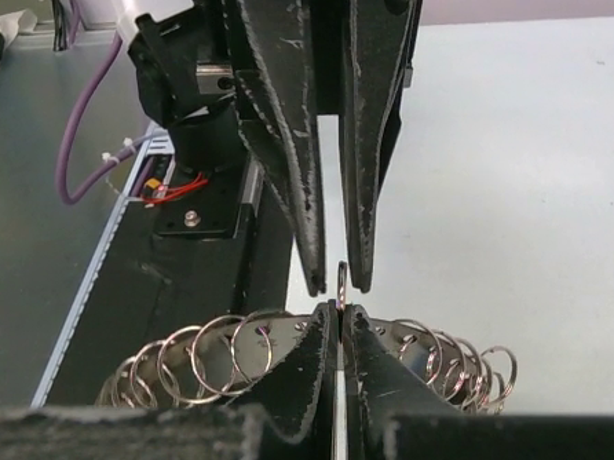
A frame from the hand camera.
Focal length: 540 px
Roughly how far is the point at 537,218 from the point at 276,183 in the actual scene?
Answer:
327 mm.
The point at 537,218 is how far from the camera?
Answer:
439 mm.
Using depth, how far is the point at 371,212 from the point at 353,274?
Answer:
19 mm.
From the camera, how far is the point at 353,274?
Answer:
155 mm.
Next: the point at 371,212 or the point at 218,172, which is closer to the camera?
Answer:
The point at 371,212.
